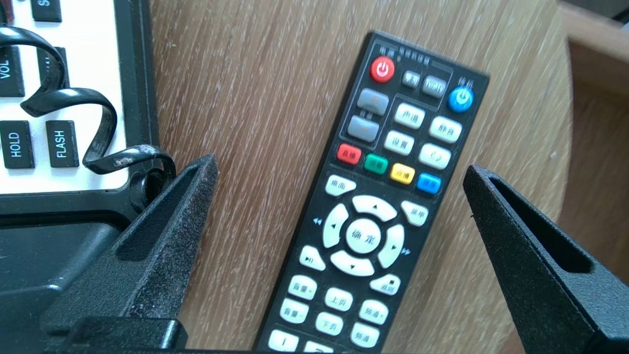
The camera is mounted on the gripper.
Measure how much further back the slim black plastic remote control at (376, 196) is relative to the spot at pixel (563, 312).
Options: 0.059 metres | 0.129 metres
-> 0.059 metres
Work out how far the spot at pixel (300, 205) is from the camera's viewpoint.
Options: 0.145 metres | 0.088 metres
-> 0.145 metres
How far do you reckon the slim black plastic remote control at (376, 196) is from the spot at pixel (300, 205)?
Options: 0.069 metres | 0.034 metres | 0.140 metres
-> 0.034 metres
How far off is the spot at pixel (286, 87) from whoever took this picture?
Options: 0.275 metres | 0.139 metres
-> 0.139 metres
